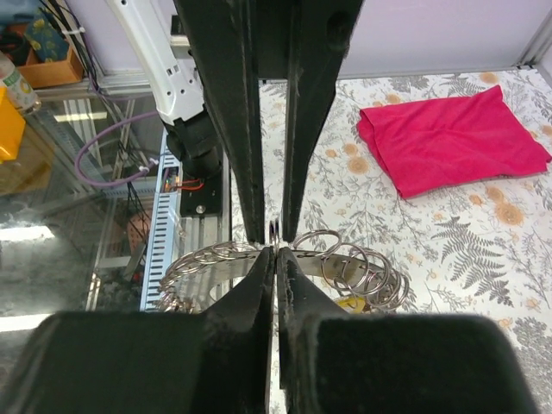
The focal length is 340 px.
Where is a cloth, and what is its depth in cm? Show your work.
Location: (432, 144)
Endpoints: (373, 155), (523, 127)
Span in the image = √((523 − 373)² + (155 − 127)²) = 153 px
Actual span ≈ 29.9 cm
Depth = focal length × actual span ÷ span in the image = 340 × 29.9 ÷ 153 = 66.4 cm
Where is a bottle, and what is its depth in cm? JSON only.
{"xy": [23, 98], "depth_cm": 66.3}
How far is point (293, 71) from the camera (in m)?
0.104
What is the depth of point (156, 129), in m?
0.676
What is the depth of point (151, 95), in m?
0.738
